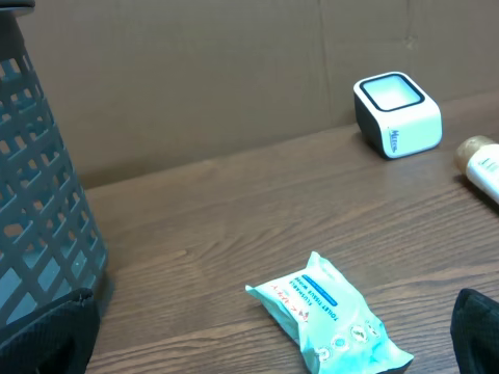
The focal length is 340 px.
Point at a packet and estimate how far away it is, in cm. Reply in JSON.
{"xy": [313, 301], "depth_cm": 26.0}
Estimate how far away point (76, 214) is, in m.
0.303
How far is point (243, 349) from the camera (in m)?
0.272
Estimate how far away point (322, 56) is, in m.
0.569
